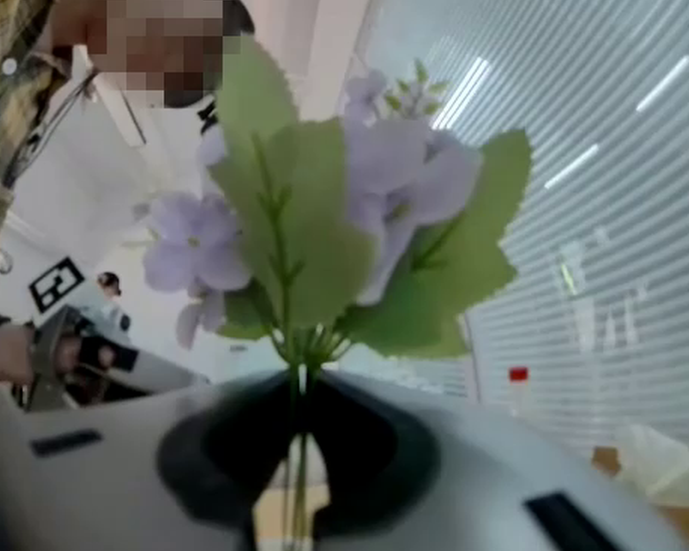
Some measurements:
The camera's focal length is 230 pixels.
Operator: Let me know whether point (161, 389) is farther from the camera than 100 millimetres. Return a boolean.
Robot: true
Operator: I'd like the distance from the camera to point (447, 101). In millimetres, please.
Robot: 504 millimetres
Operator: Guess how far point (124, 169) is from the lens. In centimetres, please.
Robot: 205.2 centimetres
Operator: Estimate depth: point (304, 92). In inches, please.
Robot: 74.0 inches
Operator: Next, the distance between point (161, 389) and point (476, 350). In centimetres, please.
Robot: 60.2 centimetres
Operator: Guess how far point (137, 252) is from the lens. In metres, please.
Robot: 2.057 metres
